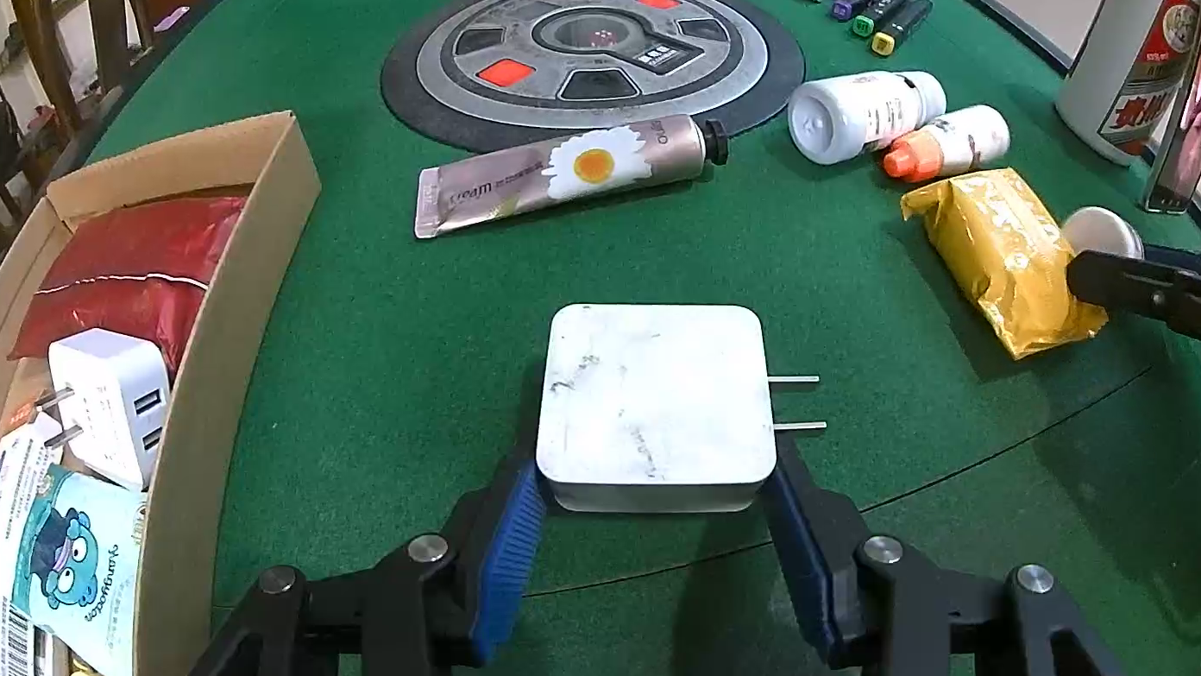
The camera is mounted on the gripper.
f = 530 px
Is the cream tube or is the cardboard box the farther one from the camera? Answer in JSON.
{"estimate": "cream tube"}

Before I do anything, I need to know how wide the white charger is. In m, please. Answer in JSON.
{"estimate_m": 0.050}

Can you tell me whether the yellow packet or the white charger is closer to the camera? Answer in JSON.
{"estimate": "white charger"}

